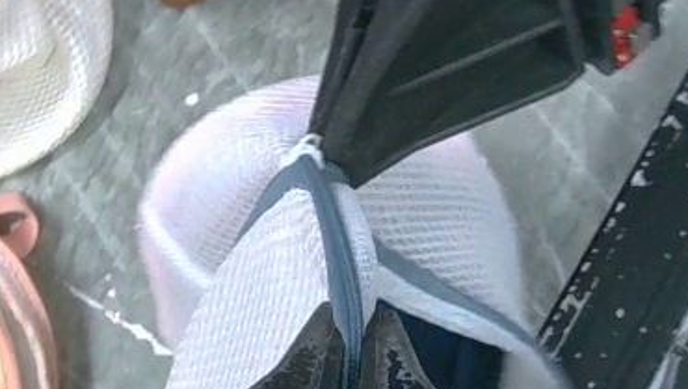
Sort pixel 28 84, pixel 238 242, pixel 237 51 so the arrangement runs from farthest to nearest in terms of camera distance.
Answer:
pixel 237 51, pixel 28 84, pixel 238 242

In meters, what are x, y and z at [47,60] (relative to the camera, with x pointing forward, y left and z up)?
(0.415, 0.148, 0.067)

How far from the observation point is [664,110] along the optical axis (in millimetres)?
449

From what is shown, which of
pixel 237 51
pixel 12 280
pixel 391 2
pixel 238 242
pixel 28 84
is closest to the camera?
pixel 391 2

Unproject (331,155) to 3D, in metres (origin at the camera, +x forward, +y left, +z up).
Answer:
(0.215, 0.003, 0.010)

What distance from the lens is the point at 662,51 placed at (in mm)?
459

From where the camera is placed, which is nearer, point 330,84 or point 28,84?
point 330,84

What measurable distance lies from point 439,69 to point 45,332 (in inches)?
10.08

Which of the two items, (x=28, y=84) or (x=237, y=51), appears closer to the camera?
(x=28, y=84)

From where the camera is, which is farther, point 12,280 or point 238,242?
point 12,280

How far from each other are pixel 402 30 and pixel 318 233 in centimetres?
5.2

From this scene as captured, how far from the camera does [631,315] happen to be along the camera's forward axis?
412 millimetres

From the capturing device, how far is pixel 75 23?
420mm

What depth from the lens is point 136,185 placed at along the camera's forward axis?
0.429 metres

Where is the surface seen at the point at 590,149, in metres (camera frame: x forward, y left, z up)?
(0.440, -0.138, 0.025)

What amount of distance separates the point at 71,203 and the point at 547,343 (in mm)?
257

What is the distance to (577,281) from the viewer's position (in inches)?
16.44

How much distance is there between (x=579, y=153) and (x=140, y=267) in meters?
0.243

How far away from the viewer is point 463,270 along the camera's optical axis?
0.223 m

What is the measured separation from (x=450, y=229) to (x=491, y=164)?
0.214m

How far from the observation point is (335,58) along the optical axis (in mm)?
211

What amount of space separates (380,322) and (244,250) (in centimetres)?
8.9

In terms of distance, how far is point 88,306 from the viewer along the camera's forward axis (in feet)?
1.343
